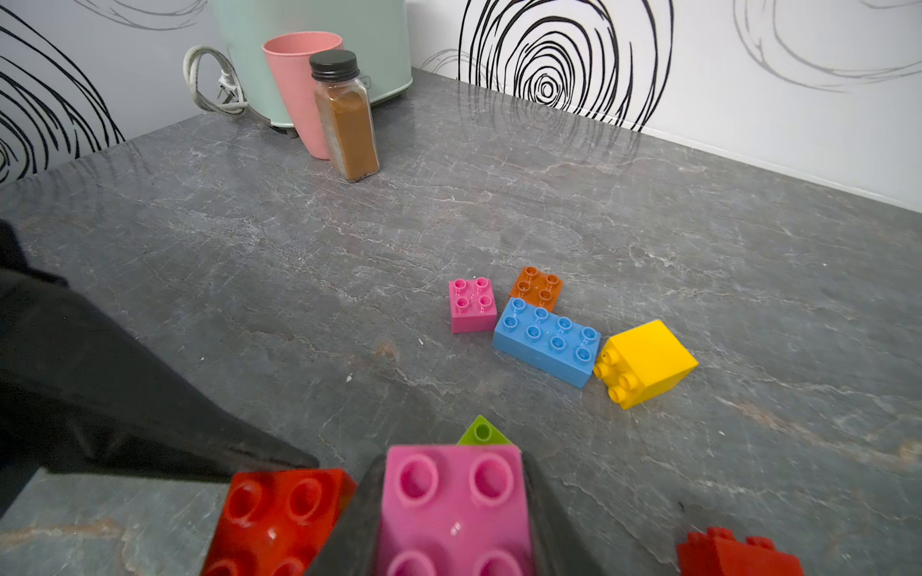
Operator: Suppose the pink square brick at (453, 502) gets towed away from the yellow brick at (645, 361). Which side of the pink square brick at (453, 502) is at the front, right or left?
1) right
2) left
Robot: 2)
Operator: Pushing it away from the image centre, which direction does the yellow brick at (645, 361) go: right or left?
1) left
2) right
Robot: 2)
